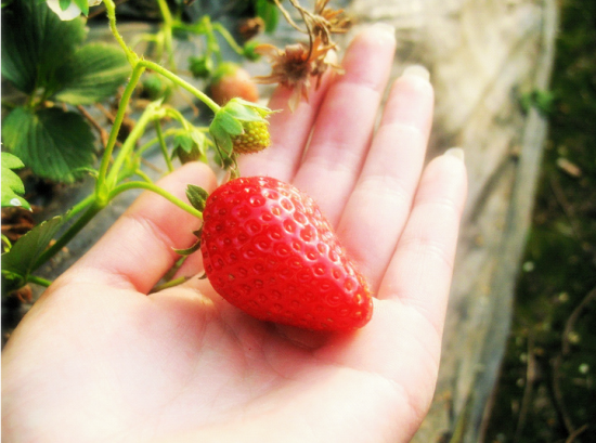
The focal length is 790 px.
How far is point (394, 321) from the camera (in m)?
0.227
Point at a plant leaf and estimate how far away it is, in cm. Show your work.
Pixel: (92, 75)
Opposite edges: (54, 95), (125, 55)
Size in pixels = sqrt((125 - 54)^2 + (95 - 55)^2) = 81 px
Real size: about 2.6 cm
Depth = focal length * real size / size in pixels = 790 * 2.6 / 81 = 25.4 cm
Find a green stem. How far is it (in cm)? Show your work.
Pixel: (113, 134)
Opposite edges: (98, 199), (111, 0)
Size in pixels = sqrt((111 - 98)^2 + (199 - 0)^2) = 199 px
Real size: about 5.8 cm
Depth = focal length * real size / size in pixels = 790 * 5.8 / 199 = 23.0 cm
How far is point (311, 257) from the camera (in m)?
0.210
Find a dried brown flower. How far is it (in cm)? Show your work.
Pixel: (297, 66)
Opposite edges: (255, 78), (338, 66)
Size in pixels = sqrt((338 - 255)^2 + (78 - 66)^2) = 84 px
Real size: about 2.8 cm
Depth = focal length * real size / size in pixels = 790 * 2.8 / 84 = 26.3 cm
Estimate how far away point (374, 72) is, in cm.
28.0
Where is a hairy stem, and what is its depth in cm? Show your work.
Pixel: (156, 191)
Opposite edges: (119, 184), (202, 212)
Size in pixels = sqrt((202 - 119)^2 + (212 - 184)^2) = 88 px
Real size: about 2.5 cm
Depth = focal length * real size / size in pixels = 790 * 2.5 / 88 = 22.4 cm
